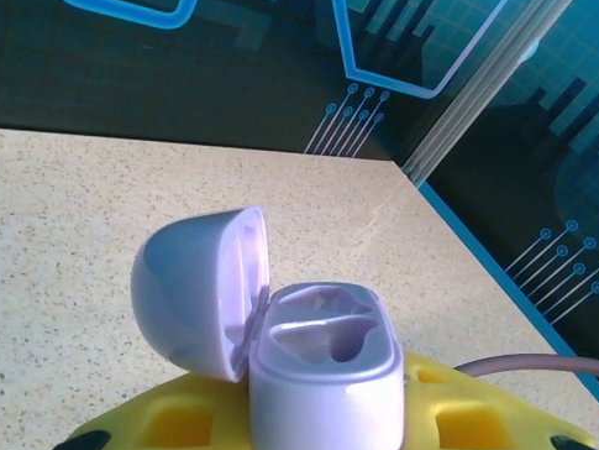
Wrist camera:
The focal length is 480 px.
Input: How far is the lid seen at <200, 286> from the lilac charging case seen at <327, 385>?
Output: 2.0 cm
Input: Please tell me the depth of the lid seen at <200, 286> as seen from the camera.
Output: 6.1 cm
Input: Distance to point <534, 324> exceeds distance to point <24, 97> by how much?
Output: 25.8 cm
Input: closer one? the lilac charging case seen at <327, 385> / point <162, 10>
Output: the lilac charging case seen at <327, 385>
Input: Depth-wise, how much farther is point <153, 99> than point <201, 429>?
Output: 48.1 cm
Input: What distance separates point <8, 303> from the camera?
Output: 36.7 cm
